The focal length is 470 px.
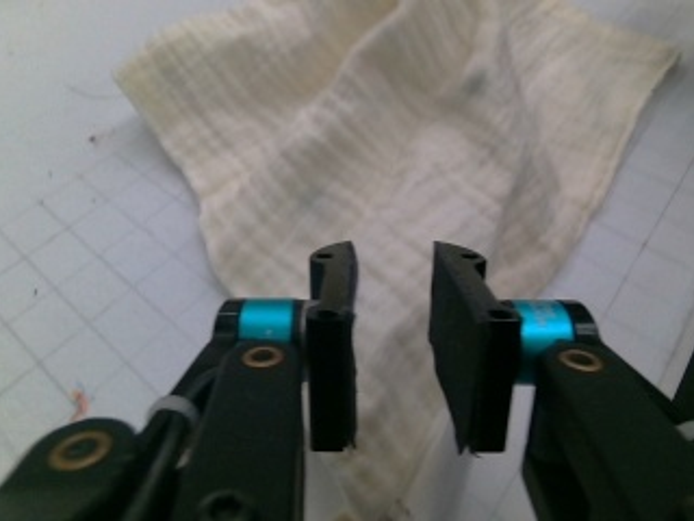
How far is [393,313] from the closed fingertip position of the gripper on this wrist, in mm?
37

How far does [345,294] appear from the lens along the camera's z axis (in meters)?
0.08

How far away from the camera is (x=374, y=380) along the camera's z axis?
0.431ft

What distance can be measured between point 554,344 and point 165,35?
0.725 ft

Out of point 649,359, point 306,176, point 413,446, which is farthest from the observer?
point 306,176

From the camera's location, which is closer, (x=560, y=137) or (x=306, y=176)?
(x=306, y=176)

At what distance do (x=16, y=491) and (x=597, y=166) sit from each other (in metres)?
0.23

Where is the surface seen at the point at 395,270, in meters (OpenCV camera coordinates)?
(0.017, 0.003, 0.163)

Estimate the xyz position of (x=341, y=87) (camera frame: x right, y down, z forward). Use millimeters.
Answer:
(-2, -69, 188)

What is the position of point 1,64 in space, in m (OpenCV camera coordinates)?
(-0.206, -0.117, 0.275)

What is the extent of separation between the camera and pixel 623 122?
22.7 centimetres

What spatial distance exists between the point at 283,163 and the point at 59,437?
0.14 m

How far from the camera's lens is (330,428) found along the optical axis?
78 mm

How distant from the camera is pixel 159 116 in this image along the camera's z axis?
0.718ft

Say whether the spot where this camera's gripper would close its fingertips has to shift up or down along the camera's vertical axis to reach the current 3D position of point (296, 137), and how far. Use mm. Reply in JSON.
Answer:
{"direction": "up", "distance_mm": 55}

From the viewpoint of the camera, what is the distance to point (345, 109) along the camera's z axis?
185mm

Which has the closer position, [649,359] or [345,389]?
[345,389]

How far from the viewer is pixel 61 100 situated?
0.830 feet

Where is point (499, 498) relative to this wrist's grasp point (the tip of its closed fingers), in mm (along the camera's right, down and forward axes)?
(32, 60, 17)

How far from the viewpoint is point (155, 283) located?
0.18m

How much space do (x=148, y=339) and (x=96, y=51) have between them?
0.21 metres

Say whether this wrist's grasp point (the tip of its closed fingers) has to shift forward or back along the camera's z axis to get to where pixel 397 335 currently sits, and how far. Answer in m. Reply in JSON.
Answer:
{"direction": "forward", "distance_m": 0.030}

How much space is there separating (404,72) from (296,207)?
0.233 feet

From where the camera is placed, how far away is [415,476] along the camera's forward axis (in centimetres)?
13.2

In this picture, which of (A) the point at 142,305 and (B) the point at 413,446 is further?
(A) the point at 142,305

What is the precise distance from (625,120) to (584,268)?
10.0cm

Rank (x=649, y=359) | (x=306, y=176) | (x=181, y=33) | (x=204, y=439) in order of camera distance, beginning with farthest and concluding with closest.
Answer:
(x=181, y=33)
(x=306, y=176)
(x=649, y=359)
(x=204, y=439)
